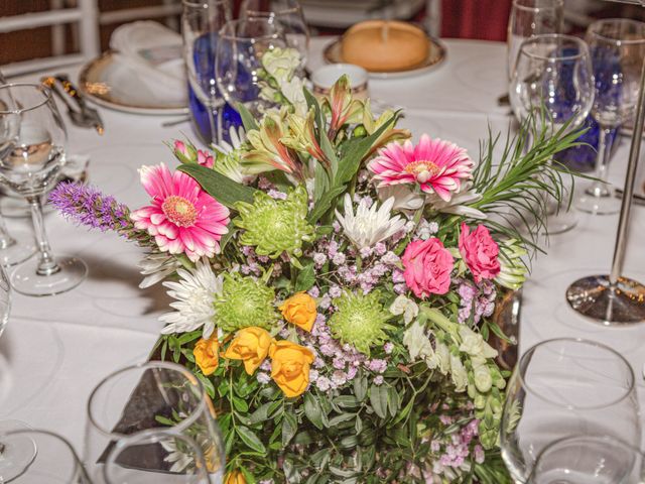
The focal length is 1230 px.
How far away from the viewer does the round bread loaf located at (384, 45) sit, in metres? 1.761 metres
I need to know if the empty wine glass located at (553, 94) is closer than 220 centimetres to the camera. Yes
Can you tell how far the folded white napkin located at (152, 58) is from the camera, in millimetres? 1815 millimetres
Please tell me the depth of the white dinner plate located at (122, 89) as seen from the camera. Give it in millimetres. 1732 millimetres
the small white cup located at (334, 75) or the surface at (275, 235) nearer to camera The surface at (275, 235)
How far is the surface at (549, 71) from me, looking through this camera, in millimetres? 1417 millimetres
